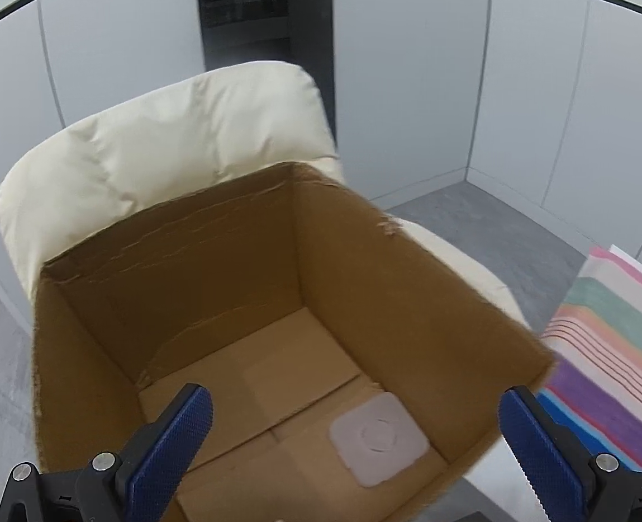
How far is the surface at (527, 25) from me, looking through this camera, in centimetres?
91.3cm.
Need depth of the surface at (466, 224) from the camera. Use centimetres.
130.1cm.
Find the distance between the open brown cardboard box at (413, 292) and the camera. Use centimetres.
25.4cm.
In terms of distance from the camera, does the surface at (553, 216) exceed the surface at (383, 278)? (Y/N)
Y.
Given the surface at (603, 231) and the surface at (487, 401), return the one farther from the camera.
The surface at (603, 231).
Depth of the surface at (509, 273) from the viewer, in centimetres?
108.0cm.
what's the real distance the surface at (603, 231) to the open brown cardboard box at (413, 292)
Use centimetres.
127.1cm.
